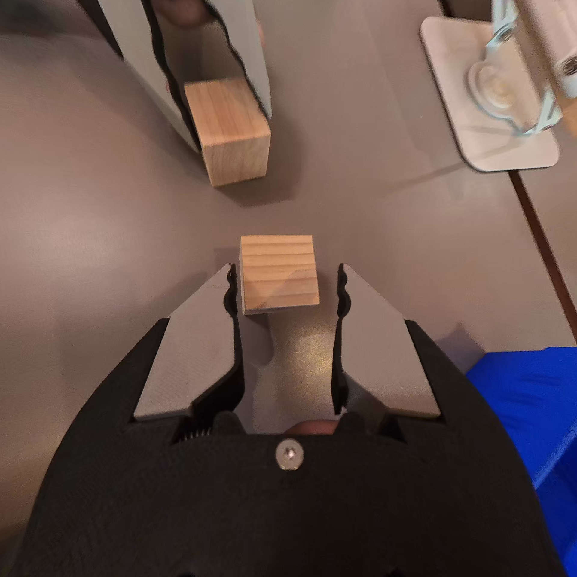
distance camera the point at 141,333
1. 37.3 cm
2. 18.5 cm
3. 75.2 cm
2
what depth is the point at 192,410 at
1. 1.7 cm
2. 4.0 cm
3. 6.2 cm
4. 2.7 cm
3
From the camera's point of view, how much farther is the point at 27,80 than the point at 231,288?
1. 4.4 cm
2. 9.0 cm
2
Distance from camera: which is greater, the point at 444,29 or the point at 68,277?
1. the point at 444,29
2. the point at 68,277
1
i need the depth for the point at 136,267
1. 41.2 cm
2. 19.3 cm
2
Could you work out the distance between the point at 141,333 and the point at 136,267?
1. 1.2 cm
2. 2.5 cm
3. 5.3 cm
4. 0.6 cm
3
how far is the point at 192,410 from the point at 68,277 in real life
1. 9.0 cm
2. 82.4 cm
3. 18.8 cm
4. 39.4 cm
3
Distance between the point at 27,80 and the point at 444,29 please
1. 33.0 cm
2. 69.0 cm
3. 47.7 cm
3
